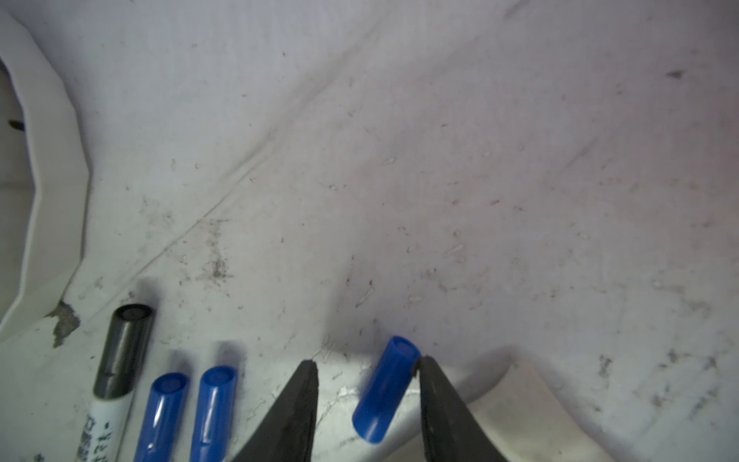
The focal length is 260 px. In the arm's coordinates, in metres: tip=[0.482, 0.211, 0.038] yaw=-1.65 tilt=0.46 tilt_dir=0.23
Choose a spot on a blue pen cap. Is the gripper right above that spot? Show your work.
Blue pen cap: at (211, 432)
Going straight down, the gripper lands at: (366, 355)
Gap right in the image ≈ -0.061 m
Gap up in the image ≈ -0.027 m
Image right, in the arm's axes = (cos(yaw), sin(yaw)) = (cos(-1.65), sin(-1.65)) = (-0.079, -0.997)
Image up, in the arm's axes = (-sin(yaw), cos(yaw)) = (0.997, -0.079)
Move = gap right × image right + gap up × image up = -0.061 × (-0.079, -0.997) + (-0.027) × (0.997, -0.079) = (-0.022, 0.063) m
Target = tip + move = (0.482, 0.211) + (-0.022, 0.063) = (0.460, 0.274) m
Distance to move = √((-0.022)² + 0.063²) = 0.067 m
Lined up (within 0.02 m)? 0.067 ≥ 0.02, so no
